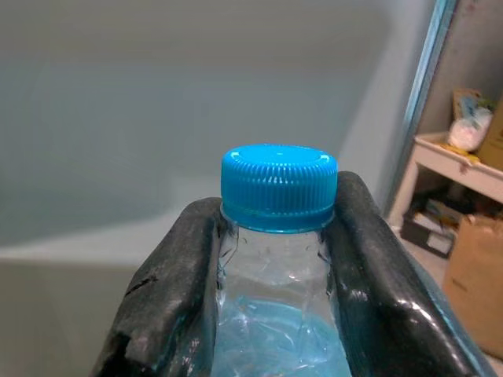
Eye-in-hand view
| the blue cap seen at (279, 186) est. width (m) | 0.028 |
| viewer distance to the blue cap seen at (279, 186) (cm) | 6.9 |
